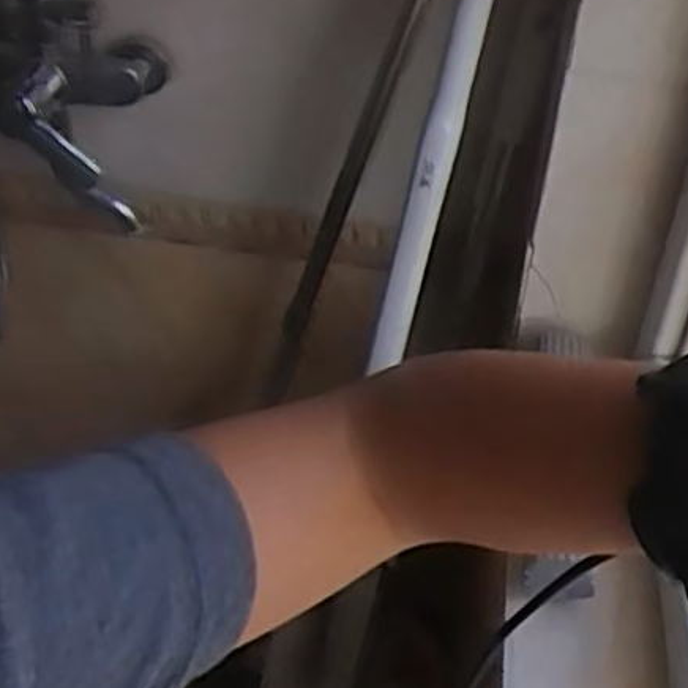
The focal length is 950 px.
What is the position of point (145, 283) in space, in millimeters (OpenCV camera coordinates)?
(-234, -76, 1175)

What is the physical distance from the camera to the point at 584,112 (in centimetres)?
75.5

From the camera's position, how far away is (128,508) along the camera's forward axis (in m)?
0.259

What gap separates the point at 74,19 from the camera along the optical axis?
2.856 feet

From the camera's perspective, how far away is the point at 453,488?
0.300 meters

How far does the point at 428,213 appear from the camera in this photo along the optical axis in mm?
845

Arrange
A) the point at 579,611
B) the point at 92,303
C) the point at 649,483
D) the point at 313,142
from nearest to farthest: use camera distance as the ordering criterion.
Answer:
the point at 649,483 → the point at 579,611 → the point at 313,142 → the point at 92,303

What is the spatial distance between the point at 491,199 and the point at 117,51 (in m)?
0.397

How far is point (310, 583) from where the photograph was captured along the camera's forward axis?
0.312 m

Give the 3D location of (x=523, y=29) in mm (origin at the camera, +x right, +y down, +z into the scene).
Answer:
(161, -284, 821)

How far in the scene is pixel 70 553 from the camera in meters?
0.248

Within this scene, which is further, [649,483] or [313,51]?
[313,51]

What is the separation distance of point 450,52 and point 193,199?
1.333ft

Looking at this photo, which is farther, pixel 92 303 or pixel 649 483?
pixel 92 303

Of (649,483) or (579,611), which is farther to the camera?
(579,611)

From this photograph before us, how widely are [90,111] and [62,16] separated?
14.0 cm

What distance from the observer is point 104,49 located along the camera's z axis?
0.941 meters

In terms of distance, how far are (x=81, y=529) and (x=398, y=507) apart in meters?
0.098

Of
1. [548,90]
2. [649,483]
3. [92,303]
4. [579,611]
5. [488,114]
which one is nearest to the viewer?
[649,483]

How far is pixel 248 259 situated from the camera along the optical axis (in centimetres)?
112.8

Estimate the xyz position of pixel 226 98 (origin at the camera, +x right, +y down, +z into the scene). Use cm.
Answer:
(-12.0, -25.3, 97.3)

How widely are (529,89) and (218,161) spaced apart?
37.8 cm

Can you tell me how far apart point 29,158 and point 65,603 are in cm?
91.9
